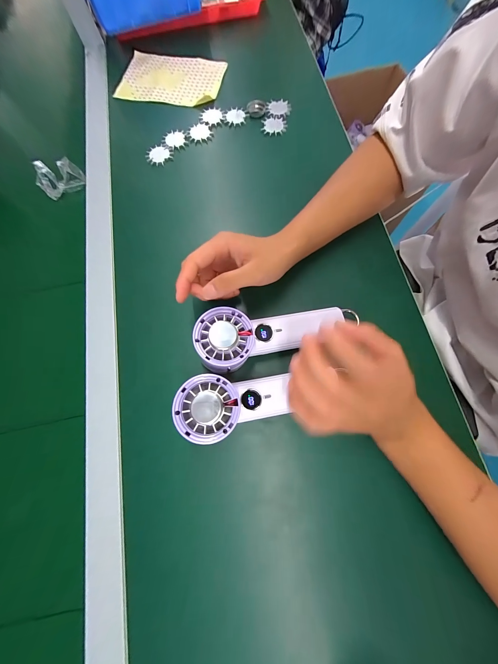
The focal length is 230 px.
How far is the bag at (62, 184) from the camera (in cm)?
38.2
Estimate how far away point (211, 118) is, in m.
0.404
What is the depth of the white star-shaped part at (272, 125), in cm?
39.8
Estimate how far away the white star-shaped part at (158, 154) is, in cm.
38.8
